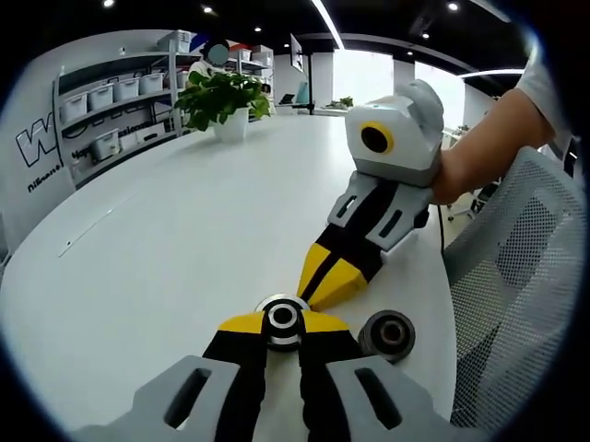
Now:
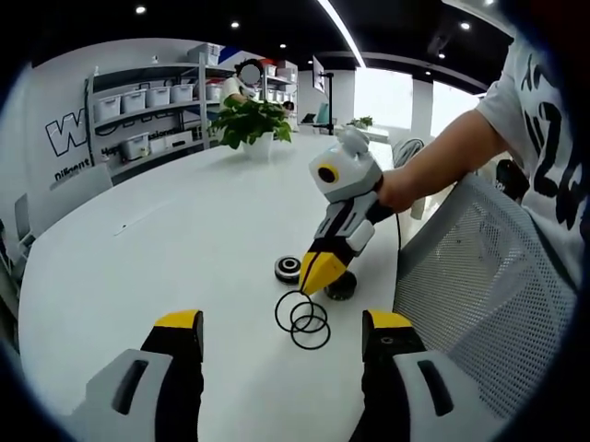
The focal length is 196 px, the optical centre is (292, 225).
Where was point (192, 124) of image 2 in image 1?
[164, 116]
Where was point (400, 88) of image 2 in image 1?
[381, 69]
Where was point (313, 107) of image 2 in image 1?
[292, 87]
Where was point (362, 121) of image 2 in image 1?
[343, 101]
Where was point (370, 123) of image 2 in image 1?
[350, 104]
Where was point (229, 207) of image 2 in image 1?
[188, 203]
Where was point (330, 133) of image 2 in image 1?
[311, 113]
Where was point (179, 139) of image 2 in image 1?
[151, 132]
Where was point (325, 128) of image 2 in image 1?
[306, 108]
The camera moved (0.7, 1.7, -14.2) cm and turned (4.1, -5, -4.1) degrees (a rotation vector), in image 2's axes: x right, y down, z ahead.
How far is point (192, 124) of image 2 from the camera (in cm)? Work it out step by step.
Same point in image 1: (164, 116)
Lens distortion: too large to triangulate
Depth by eye ≈ 232.9 cm
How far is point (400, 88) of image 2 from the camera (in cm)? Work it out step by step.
Same point in image 1: (381, 69)
Lens distortion: too large to triangulate
Depth by eye ≈ 360.9 cm
